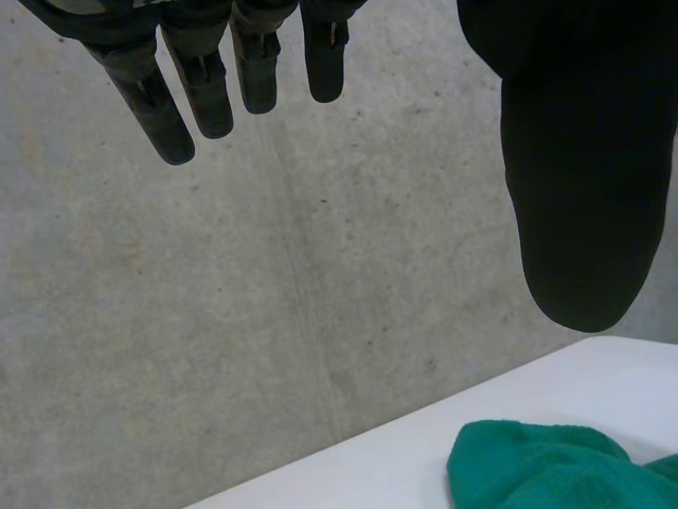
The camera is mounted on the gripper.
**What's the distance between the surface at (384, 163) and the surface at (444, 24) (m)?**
Roughly 0.337 meters

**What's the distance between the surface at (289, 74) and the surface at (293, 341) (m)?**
Roughly 0.476 meters

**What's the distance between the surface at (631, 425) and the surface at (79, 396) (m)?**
Roughly 0.793 meters

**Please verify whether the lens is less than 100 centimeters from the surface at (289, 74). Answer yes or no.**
Yes

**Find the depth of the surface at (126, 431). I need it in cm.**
Roughly 63.3 centimeters

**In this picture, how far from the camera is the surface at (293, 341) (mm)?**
Roughly 727 millimeters

